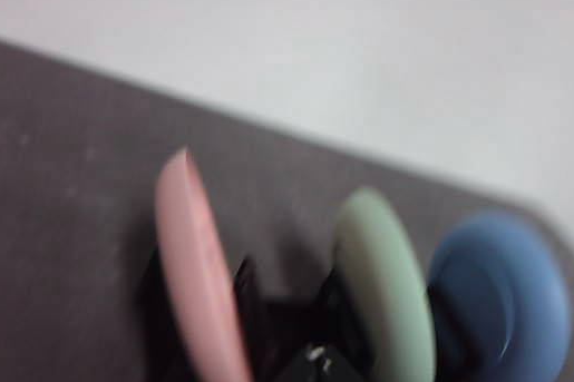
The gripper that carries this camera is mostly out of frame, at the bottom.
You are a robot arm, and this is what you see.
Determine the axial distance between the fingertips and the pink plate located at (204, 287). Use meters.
Looks like 0.154 m.
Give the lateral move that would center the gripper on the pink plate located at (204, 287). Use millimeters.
About 65 mm left, I think.
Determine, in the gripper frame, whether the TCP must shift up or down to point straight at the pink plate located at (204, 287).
Go down.
